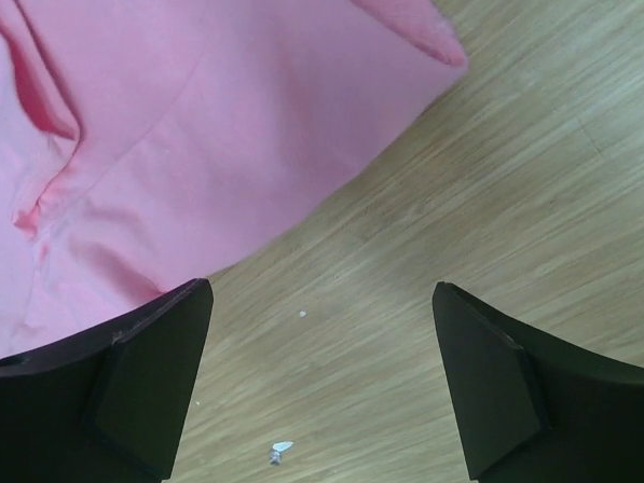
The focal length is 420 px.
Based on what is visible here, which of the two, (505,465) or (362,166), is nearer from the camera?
(505,465)

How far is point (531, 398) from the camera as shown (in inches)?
3.09

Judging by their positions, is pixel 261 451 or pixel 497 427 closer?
pixel 497 427

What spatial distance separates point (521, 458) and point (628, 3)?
0.14m

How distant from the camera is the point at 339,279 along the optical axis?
20.6 cm

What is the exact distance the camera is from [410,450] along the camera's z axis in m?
0.23

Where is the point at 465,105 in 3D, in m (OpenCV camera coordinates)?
(0.055, -0.052, 0.160)

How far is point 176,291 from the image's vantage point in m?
0.13

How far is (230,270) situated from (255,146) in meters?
0.07

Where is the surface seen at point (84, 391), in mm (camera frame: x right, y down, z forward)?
(-42, 26, 74)

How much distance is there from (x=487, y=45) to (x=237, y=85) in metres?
0.10

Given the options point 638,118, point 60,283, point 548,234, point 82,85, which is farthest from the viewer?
point 60,283

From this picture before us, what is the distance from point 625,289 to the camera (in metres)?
0.17

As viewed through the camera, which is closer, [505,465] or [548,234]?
[505,465]

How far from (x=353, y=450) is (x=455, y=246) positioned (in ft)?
0.47

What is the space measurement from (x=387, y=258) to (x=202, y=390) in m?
0.16

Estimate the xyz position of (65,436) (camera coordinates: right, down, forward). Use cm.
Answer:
(-4.2, 3.2, 6.9)

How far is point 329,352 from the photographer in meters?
0.23

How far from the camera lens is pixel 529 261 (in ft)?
0.57

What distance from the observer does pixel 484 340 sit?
10.1cm

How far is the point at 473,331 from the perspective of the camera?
0.11 metres

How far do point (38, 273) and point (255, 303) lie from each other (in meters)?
0.15

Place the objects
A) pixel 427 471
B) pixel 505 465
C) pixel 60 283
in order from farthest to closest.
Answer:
pixel 60 283, pixel 427 471, pixel 505 465
